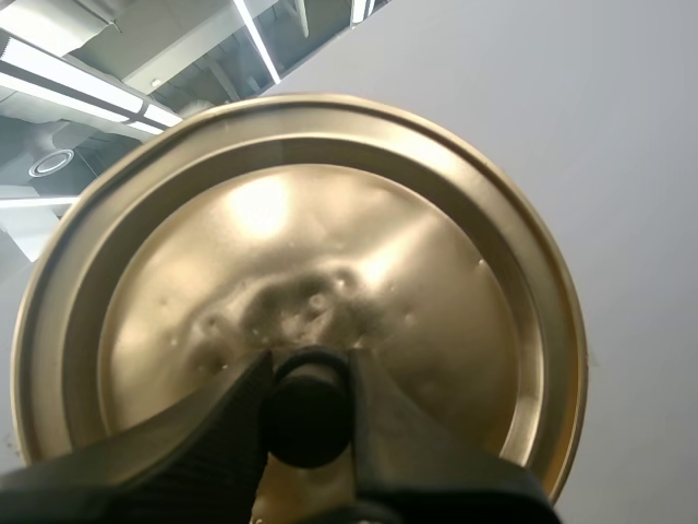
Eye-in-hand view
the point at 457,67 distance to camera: 15.0 inches
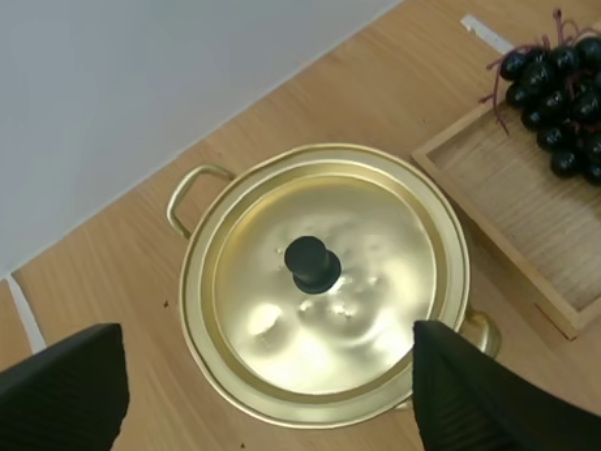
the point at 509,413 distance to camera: 2.7 inches
